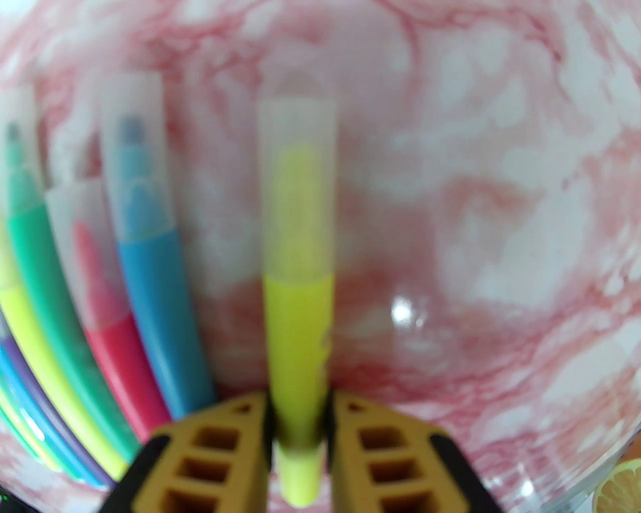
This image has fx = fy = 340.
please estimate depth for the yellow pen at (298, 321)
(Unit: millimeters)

70 mm

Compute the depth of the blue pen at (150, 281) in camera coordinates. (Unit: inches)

2.7 in

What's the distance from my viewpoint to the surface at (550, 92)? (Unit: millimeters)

63 mm

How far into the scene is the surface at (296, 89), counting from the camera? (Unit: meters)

0.066 m

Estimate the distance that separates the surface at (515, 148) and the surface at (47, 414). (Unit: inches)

6.9 in

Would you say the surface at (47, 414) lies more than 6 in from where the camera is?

no

